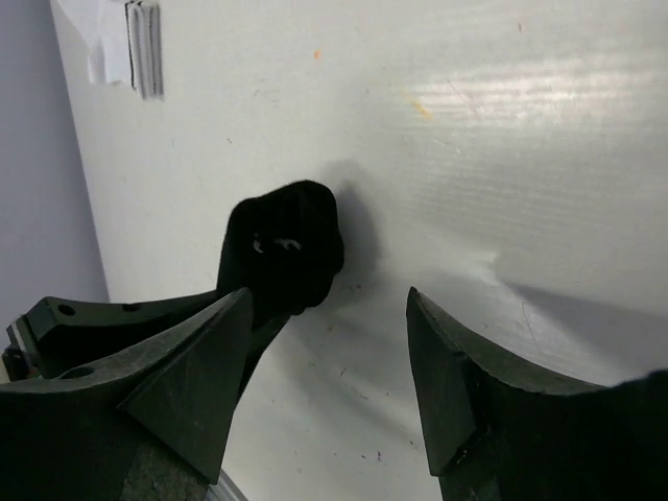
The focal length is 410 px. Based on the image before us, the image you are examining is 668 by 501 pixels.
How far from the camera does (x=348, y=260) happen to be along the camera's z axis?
0.22 meters

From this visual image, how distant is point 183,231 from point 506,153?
12.74 inches

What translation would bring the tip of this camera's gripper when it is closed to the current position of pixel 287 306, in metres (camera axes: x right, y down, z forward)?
(-0.024, 0.013, 0.070)

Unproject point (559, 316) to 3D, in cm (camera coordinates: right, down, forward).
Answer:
(7.6, 2.4, 14.2)

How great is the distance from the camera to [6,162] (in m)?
0.62

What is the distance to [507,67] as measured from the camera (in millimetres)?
137

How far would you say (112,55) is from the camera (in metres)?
0.41

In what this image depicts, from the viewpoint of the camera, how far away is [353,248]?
21.5 centimetres

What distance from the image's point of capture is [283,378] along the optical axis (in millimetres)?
303

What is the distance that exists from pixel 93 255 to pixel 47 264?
0.07 metres

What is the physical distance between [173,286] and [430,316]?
39.2 cm

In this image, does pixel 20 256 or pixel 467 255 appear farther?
pixel 20 256

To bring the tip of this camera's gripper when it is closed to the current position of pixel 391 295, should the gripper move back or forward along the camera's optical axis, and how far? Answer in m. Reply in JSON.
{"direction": "forward", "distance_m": 0.053}

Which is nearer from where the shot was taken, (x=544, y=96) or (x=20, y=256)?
(x=544, y=96)

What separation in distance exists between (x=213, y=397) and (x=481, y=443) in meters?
0.07

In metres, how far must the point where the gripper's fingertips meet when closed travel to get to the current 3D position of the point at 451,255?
0.06

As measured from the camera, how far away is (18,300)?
663mm

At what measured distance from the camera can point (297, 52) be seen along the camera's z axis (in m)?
0.21

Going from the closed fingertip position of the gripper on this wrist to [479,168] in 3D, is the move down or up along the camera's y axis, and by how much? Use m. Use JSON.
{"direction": "up", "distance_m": 0.048}

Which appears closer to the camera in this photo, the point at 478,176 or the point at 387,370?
the point at 478,176

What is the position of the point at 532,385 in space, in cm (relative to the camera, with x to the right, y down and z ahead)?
(3.1, 2.2, 6.5)

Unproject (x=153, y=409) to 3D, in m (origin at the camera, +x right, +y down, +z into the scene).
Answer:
(-0.034, 0.029, 0.074)

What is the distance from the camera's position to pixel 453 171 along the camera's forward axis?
162 millimetres

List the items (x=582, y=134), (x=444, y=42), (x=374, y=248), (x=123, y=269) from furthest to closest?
(x=123, y=269)
(x=374, y=248)
(x=444, y=42)
(x=582, y=134)

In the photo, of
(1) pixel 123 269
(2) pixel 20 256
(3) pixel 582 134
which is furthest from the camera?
(2) pixel 20 256

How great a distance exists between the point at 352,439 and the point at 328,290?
0.325ft

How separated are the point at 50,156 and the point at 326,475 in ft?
2.17
